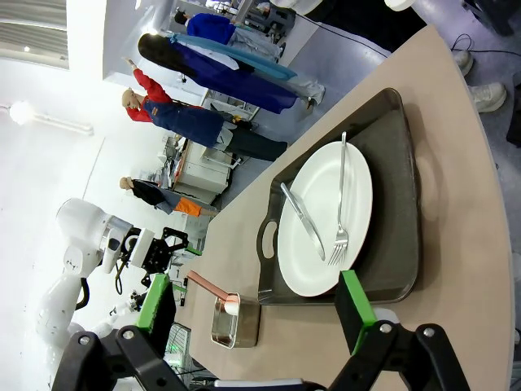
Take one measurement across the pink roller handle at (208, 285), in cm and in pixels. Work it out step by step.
Real span ≈ 10.6 cm
Opposite edges: (188, 272), (227, 298)
Span in the image = √((227 − 188)² + (298 − 272)²) = 47 px
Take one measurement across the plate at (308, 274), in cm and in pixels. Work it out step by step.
Real span ≈ 22.9 cm
Opposite edges: (306, 295), (341, 156)
Span in the image = √((341 − 306)² + (295 − 156)²) = 143 px
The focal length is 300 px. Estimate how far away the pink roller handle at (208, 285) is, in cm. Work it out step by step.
Depth = focal length × real span / span in the image = 300 × 10.6 / 47 = 67.7 cm
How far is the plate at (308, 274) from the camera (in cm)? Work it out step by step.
Depth = focal length × real span / span in the image = 300 × 22.9 / 143 = 48.0 cm
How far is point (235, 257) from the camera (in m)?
0.865
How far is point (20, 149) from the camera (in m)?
4.016
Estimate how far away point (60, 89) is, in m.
4.015
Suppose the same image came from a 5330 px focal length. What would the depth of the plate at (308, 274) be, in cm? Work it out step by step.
Depth = focal length × real span / span in the image = 5330 × 22.9 / 143 = 853.5 cm
